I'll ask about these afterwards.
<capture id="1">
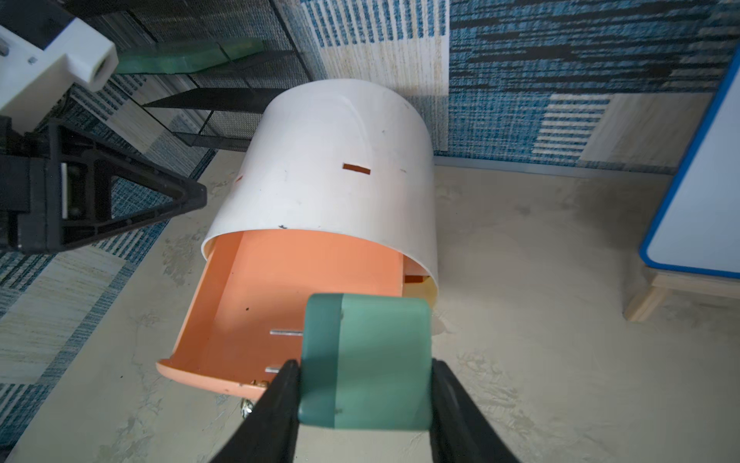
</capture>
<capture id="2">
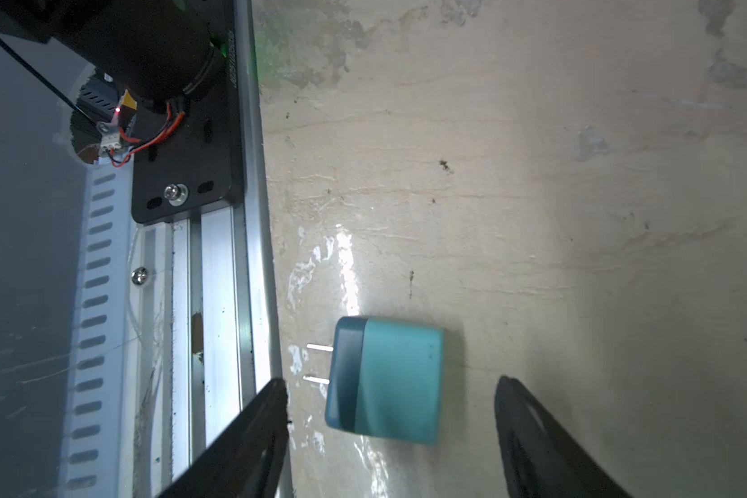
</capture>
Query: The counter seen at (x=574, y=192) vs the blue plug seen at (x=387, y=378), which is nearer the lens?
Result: blue plug
